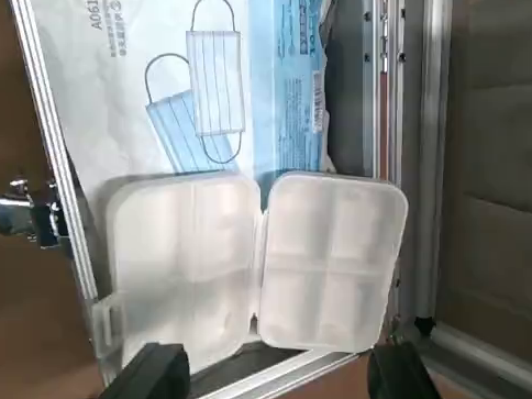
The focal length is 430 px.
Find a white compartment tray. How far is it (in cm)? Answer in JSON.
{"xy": [200, 262], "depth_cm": 21.6}
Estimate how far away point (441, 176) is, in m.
0.251
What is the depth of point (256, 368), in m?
0.248
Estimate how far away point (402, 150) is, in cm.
24.1
